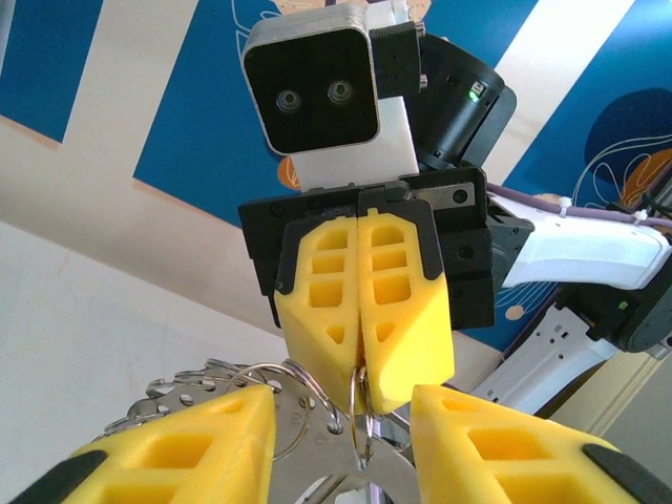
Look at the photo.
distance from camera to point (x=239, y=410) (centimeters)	7.9
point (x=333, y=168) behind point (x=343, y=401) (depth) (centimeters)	6.7
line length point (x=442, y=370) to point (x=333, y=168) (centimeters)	9.2
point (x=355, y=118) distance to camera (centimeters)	14.8
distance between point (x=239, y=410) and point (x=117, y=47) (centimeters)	66.7
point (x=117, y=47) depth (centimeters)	58.3
